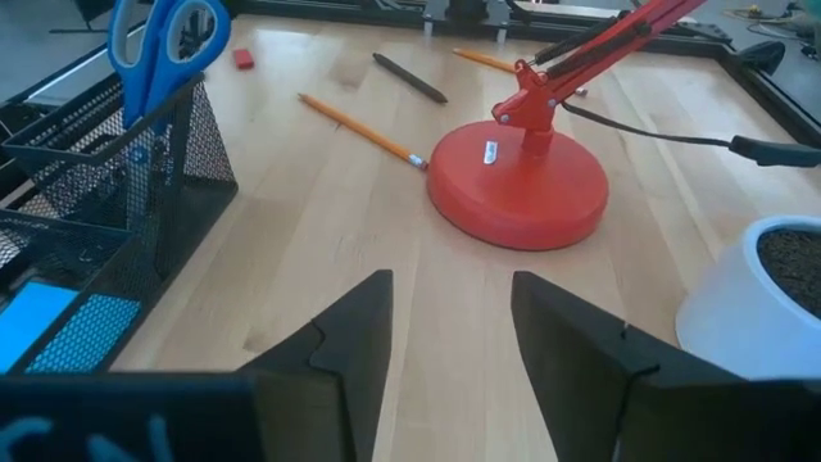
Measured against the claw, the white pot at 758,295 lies right.
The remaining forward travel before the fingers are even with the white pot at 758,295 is 85 mm.
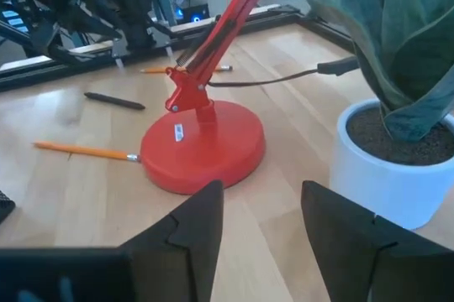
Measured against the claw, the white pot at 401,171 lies right.
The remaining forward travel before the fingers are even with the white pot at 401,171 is 73 mm.
